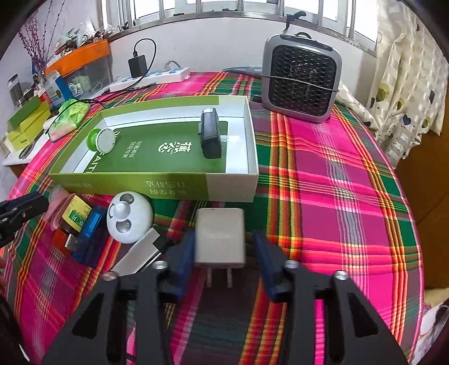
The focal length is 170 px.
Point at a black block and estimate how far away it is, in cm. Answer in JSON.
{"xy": [210, 134], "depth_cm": 16.0}
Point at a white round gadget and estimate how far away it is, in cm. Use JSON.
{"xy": [128, 218], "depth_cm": 11.6}
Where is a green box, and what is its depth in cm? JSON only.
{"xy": [157, 185], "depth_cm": 13.1}
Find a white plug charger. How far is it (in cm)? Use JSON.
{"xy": [220, 238], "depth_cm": 10.6}
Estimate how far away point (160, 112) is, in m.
0.224
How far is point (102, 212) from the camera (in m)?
0.117
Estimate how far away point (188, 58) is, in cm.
48.2
